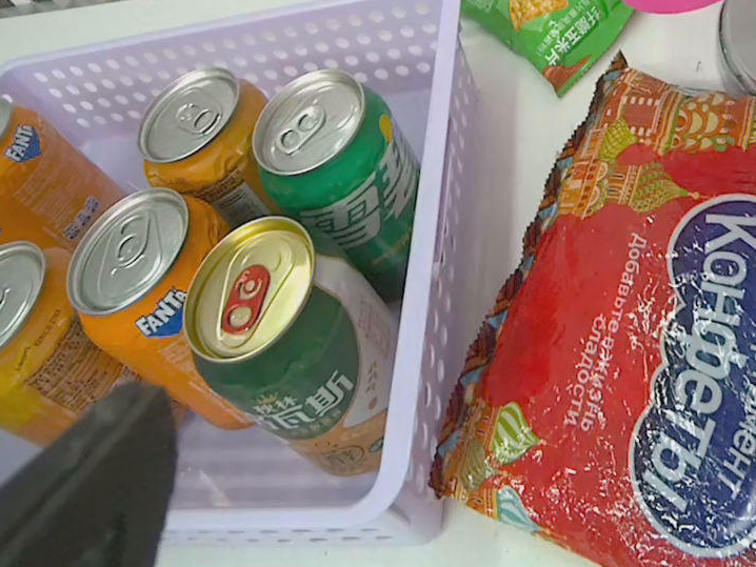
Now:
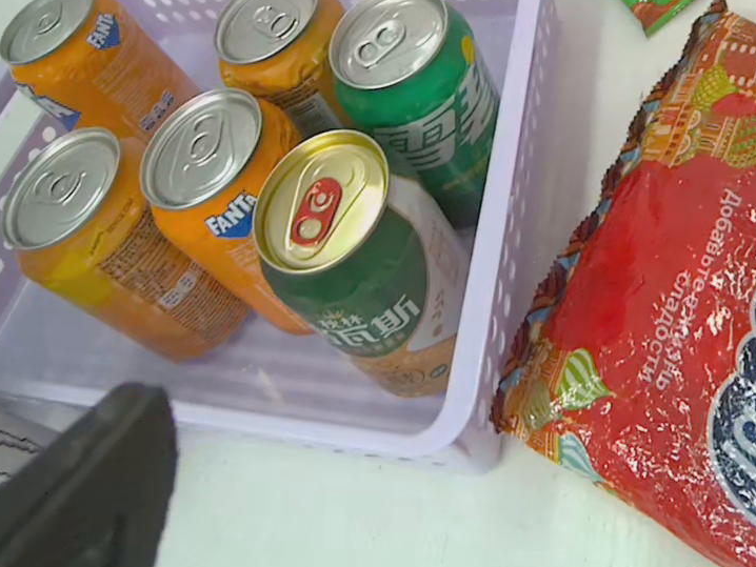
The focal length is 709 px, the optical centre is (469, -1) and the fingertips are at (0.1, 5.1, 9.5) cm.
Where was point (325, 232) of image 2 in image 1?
[255, 318]
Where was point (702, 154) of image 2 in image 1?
[611, 202]
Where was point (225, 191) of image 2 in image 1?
[155, 291]
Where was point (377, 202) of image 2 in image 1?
[305, 282]
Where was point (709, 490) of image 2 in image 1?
[634, 521]
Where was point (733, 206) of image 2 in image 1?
[639, 248]
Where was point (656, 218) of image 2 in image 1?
[573, 268]
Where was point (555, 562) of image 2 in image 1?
out of view
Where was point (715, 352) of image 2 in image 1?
[632, 388]
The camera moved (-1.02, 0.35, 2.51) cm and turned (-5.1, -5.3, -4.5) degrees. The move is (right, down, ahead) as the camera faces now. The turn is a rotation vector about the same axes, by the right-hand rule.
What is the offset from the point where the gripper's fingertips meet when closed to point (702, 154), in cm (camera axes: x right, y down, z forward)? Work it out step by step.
In image 1: (611, 202)
Lens distortion: small
With the camera's turn undone = (611, 202) rotated by (5.1, 5.3, 4.5) degrees = (663, 152)
Parallax in x = 663 − 702 = -39 px
Pixels from centre = 663 − 469 = 194 px
Depth = (focal length × move right − pixels from centre × move ahead) / parallax = (709 × (-1.02) − 194 × 2.51) / (-39) = (-723.18 − 486.94) / (-39) = -1210.12 / (-39) = 31.0 cm
Right of the camera ≈ 10.1 cm
Down from the camera ≈ 6.3 cm
Offset = (right, down, depth) − fingertips = (10.1, 6.3, 31.0) − (0.1, 5.1, 9.5) = (10.0, 1.2, 21.5) cm
Between the fingers? no
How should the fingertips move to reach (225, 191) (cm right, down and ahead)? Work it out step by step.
In image 1: (155, 291)
Lens distortion: small
With the camera's turn undone = (155, 291) rotated by (5.1, 5.3, 4.5) degrees = (221, 190)
Parallax in x = 221 − 225 = -4 px, too small to triangulate
Estimated depth ≈ 27.8 cm
Right of the camera ≈ -9.7 cm
Down from the camera ≈ 7.1 cm
Offset = (right, down, depth) − fingertips = (-9.7, 7.1, 27.8) − (0.1, 5.1, 9.5) = (-9.8, 2.0, 18.3) cm
Between the fingers? no
